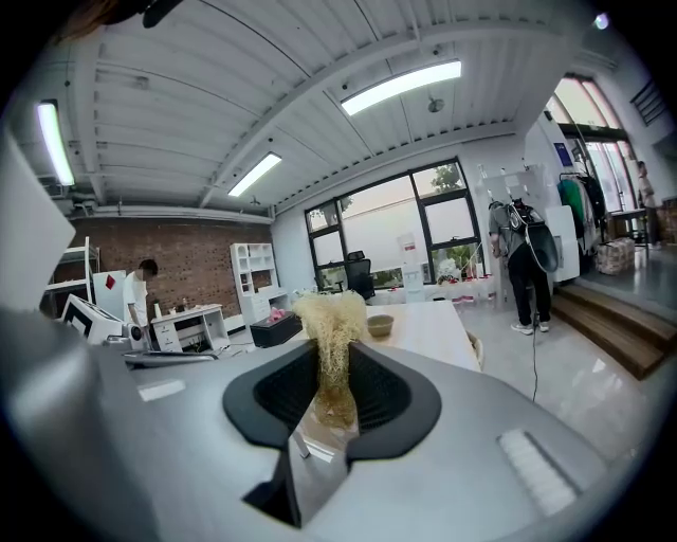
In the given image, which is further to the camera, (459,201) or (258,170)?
(459,201)

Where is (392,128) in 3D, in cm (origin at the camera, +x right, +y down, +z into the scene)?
(85.4, -208.1, 193.9)

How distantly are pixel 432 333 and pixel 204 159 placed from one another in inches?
124.40

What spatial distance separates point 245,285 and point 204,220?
1724 millimetres

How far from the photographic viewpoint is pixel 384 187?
3.03 meters

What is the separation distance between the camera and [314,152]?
2.34 meters

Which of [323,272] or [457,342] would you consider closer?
[457,342]

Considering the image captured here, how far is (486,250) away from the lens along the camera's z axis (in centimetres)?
209.4

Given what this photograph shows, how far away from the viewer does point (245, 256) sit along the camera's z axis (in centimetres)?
334.3

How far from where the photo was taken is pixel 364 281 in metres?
2.83

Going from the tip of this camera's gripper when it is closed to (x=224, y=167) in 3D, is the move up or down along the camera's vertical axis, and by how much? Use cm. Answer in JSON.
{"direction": "up", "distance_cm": 149.4}

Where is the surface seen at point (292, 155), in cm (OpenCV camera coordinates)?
(-73.0, -179.0, 227.1)

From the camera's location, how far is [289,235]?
159.29 inches

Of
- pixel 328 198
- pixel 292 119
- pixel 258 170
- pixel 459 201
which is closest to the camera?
pixel 292 119

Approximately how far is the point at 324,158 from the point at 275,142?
93.2 cm

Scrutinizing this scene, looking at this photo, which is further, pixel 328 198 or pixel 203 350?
pixel 328 198

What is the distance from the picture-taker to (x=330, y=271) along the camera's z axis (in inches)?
151.30

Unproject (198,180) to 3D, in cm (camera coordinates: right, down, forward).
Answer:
(-243.3, -147.3, 208.1)

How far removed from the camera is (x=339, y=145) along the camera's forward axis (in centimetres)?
225.7

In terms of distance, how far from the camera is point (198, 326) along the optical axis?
2331mm

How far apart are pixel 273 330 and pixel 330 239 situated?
10.780 feet

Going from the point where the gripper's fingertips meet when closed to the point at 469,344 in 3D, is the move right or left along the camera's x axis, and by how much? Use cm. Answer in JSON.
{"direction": "right", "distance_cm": 38.1}

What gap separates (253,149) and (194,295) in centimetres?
287.5

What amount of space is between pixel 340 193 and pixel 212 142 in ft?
8.55

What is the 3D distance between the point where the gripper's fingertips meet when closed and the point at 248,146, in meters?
2.40

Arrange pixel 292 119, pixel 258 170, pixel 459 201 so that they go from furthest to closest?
pixel 459 201 → pixel 258 170 → pixel 292 119

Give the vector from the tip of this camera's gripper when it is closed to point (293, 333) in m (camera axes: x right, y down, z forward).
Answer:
(-0.193, 0.267, 0.581)
